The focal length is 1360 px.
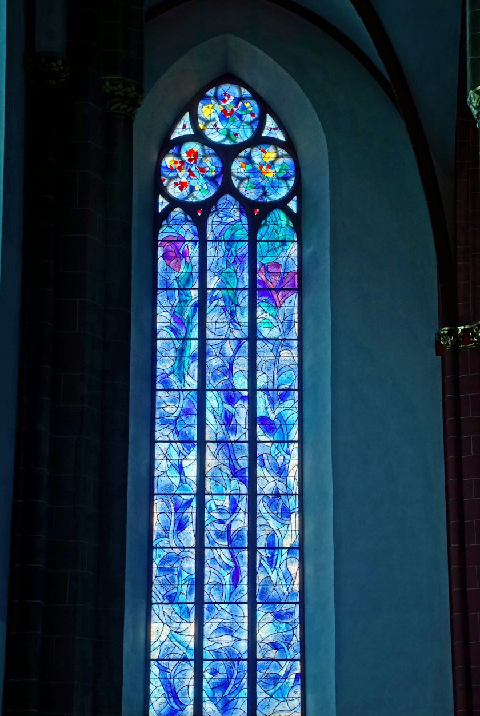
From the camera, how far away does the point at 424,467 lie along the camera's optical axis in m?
15.5

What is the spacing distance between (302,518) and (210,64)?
5.88 meters

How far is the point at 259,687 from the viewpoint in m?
15.2

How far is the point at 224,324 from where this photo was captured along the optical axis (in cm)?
1646

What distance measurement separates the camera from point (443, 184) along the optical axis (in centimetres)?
1584

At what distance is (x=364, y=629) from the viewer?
48.9ft

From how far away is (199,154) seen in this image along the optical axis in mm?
17208

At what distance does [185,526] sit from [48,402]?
5.77m

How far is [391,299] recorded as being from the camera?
1602cm

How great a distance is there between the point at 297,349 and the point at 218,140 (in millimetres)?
2928

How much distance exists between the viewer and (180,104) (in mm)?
17324

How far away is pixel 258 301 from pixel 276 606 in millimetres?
3695

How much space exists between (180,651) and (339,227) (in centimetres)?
530

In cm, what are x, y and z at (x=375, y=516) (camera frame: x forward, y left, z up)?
(1530, -153, -179)

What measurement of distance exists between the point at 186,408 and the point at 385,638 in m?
3.57

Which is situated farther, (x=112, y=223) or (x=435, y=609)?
(x=435, y=609)

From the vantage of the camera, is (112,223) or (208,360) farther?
(208,360)

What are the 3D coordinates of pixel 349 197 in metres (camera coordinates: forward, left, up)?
(16.39, -1.32, 1.94)

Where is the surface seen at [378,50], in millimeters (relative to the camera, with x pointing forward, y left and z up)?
(15732, -1598, 3556)

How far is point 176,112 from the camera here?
1729cm

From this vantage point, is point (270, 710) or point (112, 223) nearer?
point (112, 223)
